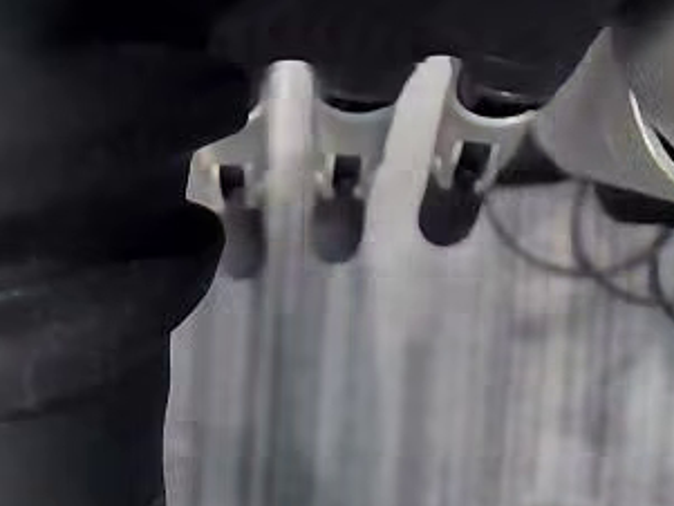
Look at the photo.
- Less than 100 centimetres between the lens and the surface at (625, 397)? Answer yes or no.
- Yes.
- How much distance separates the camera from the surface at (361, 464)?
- 65.1 centimetres.
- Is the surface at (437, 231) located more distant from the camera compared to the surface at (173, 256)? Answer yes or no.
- Yes.
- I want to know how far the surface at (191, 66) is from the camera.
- 5.7 centimetres.
